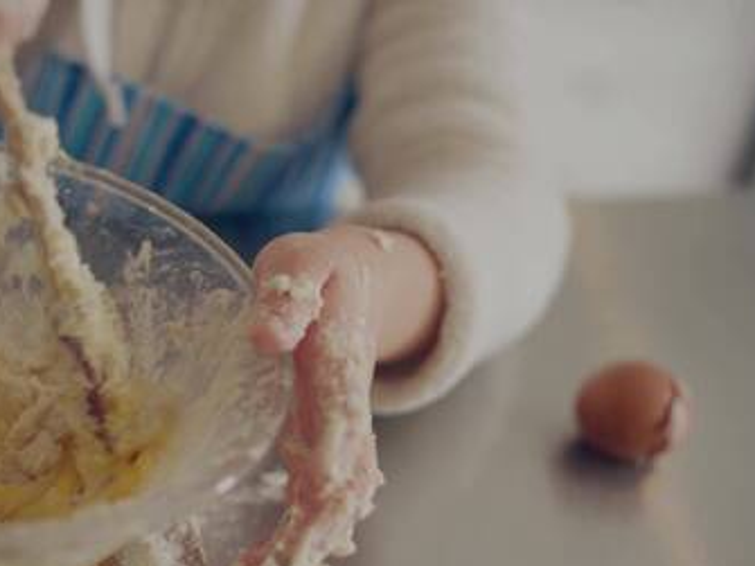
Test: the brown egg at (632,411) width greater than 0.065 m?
no
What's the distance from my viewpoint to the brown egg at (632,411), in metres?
Roughly 0.863 m.
